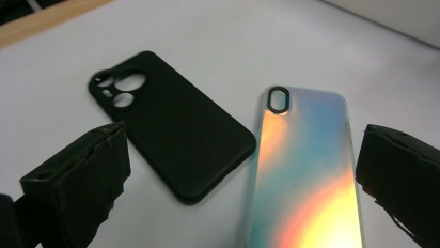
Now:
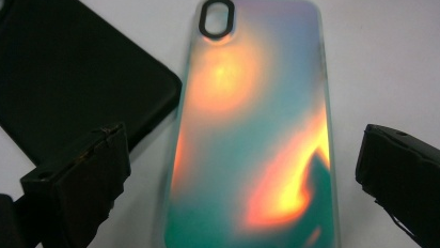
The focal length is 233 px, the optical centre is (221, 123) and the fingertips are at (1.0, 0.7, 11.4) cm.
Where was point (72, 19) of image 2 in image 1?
[186, 94]
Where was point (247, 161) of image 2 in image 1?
[301, 193]
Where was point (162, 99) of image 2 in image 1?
[244, 148]
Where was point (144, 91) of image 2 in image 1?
[233, 142]
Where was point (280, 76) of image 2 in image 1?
[320, 141]
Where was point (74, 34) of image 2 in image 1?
[188, 103]
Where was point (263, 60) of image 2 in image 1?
[308, 129]
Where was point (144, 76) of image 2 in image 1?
[233, 132]
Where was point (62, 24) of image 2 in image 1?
[180, 96]
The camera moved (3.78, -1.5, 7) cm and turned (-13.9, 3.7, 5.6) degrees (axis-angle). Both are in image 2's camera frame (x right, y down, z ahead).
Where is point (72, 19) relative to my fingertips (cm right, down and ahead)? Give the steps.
Match in image 1: (186, 94)
Lens distortion: small
Without the rotation = (186, 94) rotated by (13.9, -3.7, -5.6) degrees = (162, 38)
Shift in x = 162 − 72 = 90 px
Pixels from centre = 162 − 221 = -59 px
Depth = (focal length × move right − pixels from centre × move ahead) ÷ shift = (233 × 3.78 − (-59) × 7) ÷ 90 = (880.74 − (-413)) ÷ 90 = 1293.74 ÷ 90 = 14.4 cm
Right of the camera ≈ -9.4 cm
Down from the camera ≈ -6.4 cm
From the fingertips = (right, down, depth) − fingertips = (-9.4, -6.4, 14.4) − (1.0, 0.7, 11.4) = (-10.4, -7.1, 3.0) cm
If I closed now, would that point be between the fingertips? no
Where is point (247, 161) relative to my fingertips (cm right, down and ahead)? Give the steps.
Match in image 1: (301, 193)
Lens distortion: small
Without the rotation = (301, 193) rotated by (13.9, -3.7, -5.6) degrees = (285, 127)
Shift in x = 285 − 247 = 38 px
Pixels from centre = 285 − 221 = 64 px
Depth = (focal length × move right − pixels from centre × move ahead) ÷ shift = (233 × 3.78 − 64 × 7) ÷ 38 = (880.74 − 448) ÷ 38 = 432.74 ÷ 38 = 11.4 cm
Right of the camera = (x − centre x) × depth ÷ focal length = (247 − 221) × 11.4 ÷ 233 = 1.3 cm
Down from the camera = (y − centre y) × depth ÷ focal length = (161 − 123) × 11.4 ÷ 233 = 1.9 cm
From the fingertips = (right, down, depth) − fingertips = (1.3, 1.9, 11.4) − (1.0, 0.7, 11.4) = (0.3, 1.2, 0.0) cm
If I closed now, would that point be between the fingertips? maybe
